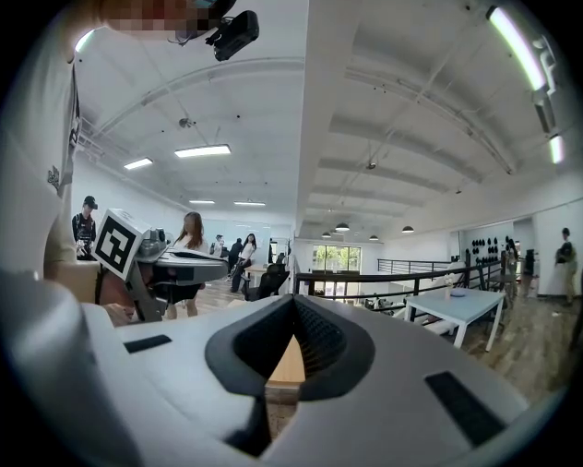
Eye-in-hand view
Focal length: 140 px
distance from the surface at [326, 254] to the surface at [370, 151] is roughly 5.90 m
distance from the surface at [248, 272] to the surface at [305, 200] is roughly 2.06 m
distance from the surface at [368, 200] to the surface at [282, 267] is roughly 5.21 m
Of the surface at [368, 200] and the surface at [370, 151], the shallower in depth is the surface at [370, 151].
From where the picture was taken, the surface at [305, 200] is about 2.59 m away.
